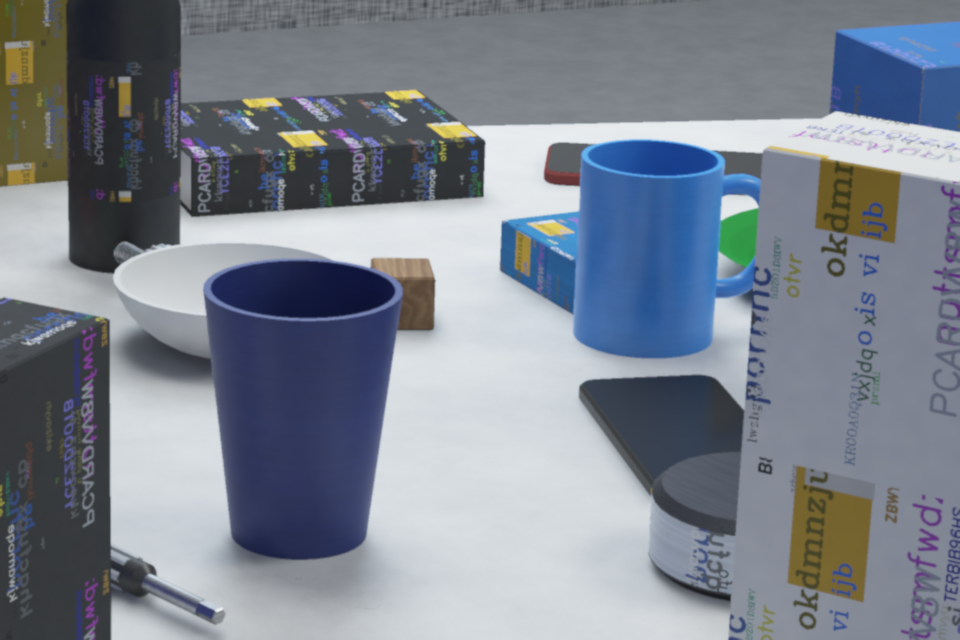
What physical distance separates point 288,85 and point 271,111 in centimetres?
294.0

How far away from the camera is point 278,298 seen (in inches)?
47.11

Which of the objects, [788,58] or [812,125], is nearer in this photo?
[812,125]

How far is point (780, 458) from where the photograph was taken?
3.335 feet

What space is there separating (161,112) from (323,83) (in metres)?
3.17

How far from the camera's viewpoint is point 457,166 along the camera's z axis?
1.66 metres

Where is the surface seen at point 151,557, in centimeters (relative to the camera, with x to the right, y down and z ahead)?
(-13.4, 9.7, 116.5)

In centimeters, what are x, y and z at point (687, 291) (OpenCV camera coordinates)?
(10.3, -1.4, 141.2)

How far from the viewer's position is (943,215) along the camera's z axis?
0.96 m

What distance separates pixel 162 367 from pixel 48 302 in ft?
0.38

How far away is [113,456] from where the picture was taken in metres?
1.27

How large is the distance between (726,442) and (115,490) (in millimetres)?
275

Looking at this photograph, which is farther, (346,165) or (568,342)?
(346,165)

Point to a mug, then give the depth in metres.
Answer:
[652, 247], 1.399 metres

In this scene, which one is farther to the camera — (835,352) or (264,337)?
(264,337)

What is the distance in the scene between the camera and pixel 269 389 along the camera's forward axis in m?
1.14

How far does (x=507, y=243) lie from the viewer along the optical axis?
1.53 metres

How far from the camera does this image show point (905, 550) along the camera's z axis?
1001mm
